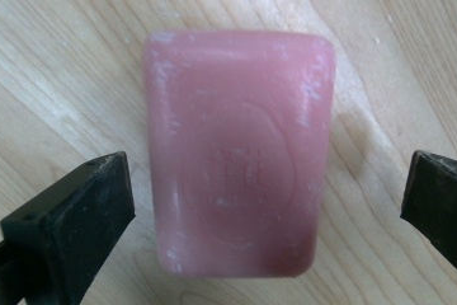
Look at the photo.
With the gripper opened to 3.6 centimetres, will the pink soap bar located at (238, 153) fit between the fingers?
No.

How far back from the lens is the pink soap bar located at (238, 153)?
Roughly 7.1 centimetres from the viewpoint.

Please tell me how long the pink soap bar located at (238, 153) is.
My estimate is 6.9 centimetres.

